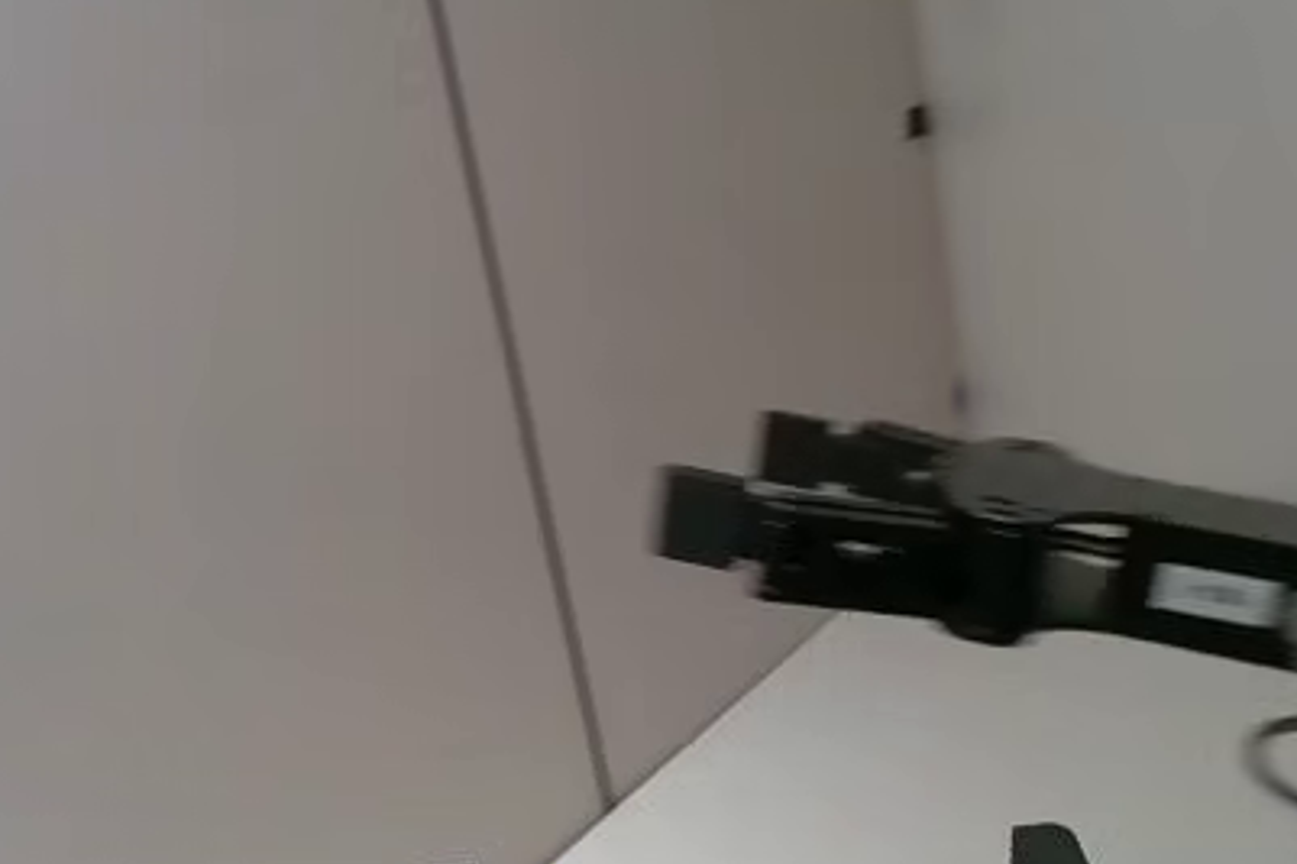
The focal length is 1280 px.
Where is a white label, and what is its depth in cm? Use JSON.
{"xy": [1185, 590], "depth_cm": 25.7}
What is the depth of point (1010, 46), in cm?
74.8
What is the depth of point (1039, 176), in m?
0.765
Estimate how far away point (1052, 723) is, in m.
0.586
